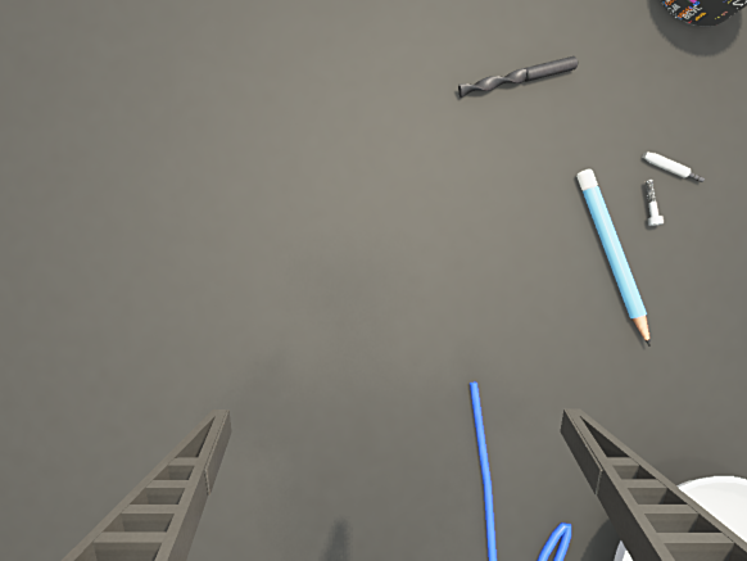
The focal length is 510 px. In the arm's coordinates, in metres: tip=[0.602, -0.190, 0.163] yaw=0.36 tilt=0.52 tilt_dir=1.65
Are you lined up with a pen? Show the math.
Pen: at (614, 252)
Spot straight below the gripper: (331, 372)
Offset right in the picture ≈ 0.191 m
Offset up in the picture ≈ 0.078 m
Picture right, in the arm's axes = (cos(yaw), sin(yaw)) = (cos(0.36), sin(0.36)) = (0.936, 0.352)
Picture up, in the arm's axes = (-sin(yaw), cos(yaw)) = (-0.352, 0.936)
Move = offset right × picture right + offset up × picture up = 0.191 × (0.936, 0.352) + 0.078 × (-0.352, 0.936) = (0.151, 0.140) m
Target = tip + move = (0.602, -0.190) + (0.151, 0.140) = (0.753, -0.050) m
Length of the move = √(0.151² + 0.140²) = 0.206 m
Lined up (within 0.02 m)? 0.206 ≥ 0.02, so no
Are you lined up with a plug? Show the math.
Plug: at (670, 166)
Spot straight below the gripper: (331, 372)
Offset right in the picture ≈ 0.241 m
Offset up in the picture ≈ 0.141 m
Picture right, in the arm's axes = (cos(yaw), sin(yaw)) = (cos(0.36), sin(0.36)) = (0.936, 0.352)
Picture up, in the arm's axes = (-sin(yaw), cos(yaw)) = (-0.352, 0.936)
Move = offset right × picture right + offset up × picture up = 0.241 × (0.936, 0.352) + 0.141 × (-0.352, 0.936) = (0.176, 0.217) m
Target = tip + move = (0.602, -0.190) + (0.176, 0.217) = (0.778, 0.027) m
Length of the move = √(0.176² + 0.217²) = 0.279 m
Lined up (within 0.02 m)? 0.279 ≥ 0.02, so no
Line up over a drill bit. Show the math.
Drill bit: at (521, 76)
Spot straight below the gripper: (331, 372)
Offset right in the picture ≈ 0.132 m
Offset up in the picture ≈ 0.201 m
Picture right, in the arm's axes = (cos(yaw), sin(yaw)) = (cos(0.36), sin(0.36)) = (0.936, 0.352)
Picture up, in the arm's axes = (-sin(yaw), cos(yaw)) = (-0.352, 0.936)
Move = offset right × picture right + offset up × picture up = 0.132 × (0.936, 0.352) + 0.201 × (-0.352, 0.936) = (0.053, 0.235) m
Target = tip + move = (0.602, -0.190) + (0.053, 0.235) = (0.655, 0.045) m
Length of the move = √(0.053² + 0.235²) = 0.241 m
Already lined up (within 0.02 m)? 0.241 ≥ 0.02, so no
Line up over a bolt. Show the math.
Bolt: at (652, 206)
Spot straight below the gripper: (331, 372)
Offset right in the picture ≈ 0.225 m
Offset up in the picture ≈ 0.111 m
Picture right, in the arm's axes = (cos(yaw), sin(yaw)) = (cos(0.36), sin(0.36)) = (0.936, 0.352)
Picture up, in the arm's axes = (-sin(yaw), cos(yaw)) = (-0.352, 0.936)
Move = offset right × picture right + offset up × picture up = 0.225 × (0.936, 0.352) + 0.111 × (-0.352, 0.936) = (0.172, 0.183) m
Target = tip + move = (0.602, -0.190) + (0.172, 0.183) = (0.774, -0.007) m
Length of the move = √(0.172² + 0.183²) = 0.251 m
Already lined up (within 0.02 m)? 0.251 ≥ 0.02, so no
